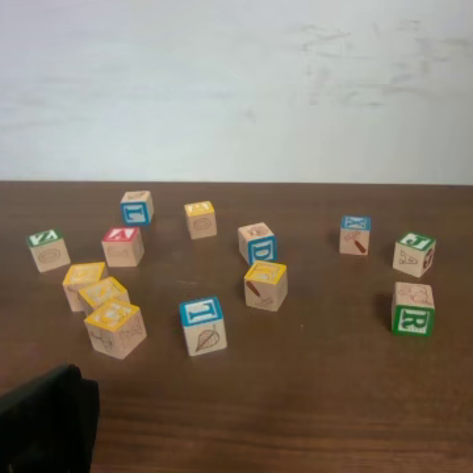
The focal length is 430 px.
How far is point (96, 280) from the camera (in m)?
0.367
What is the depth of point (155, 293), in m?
0.400
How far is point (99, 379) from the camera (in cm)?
31.2
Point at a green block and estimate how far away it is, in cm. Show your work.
Position in the image: (413, 322)
Opposite edges: (394, 319), (434, 322)
Span in the image = √((434 - 394)² + (322 - 319)²) = 40 px
Actual span ≈ 3.2 cm
Depth = focal length × actual span / span in the image = 430 × 3.2 / 40 = 34.4 cm
